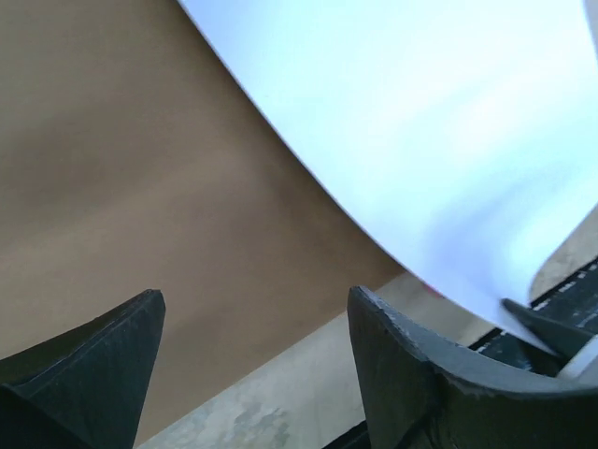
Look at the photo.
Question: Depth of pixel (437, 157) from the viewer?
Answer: about 0.306 metres

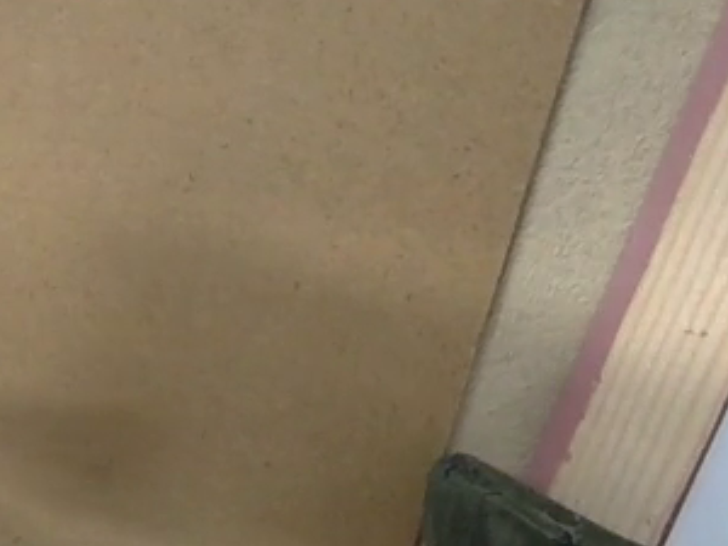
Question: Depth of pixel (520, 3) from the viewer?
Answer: about 0.151 metres

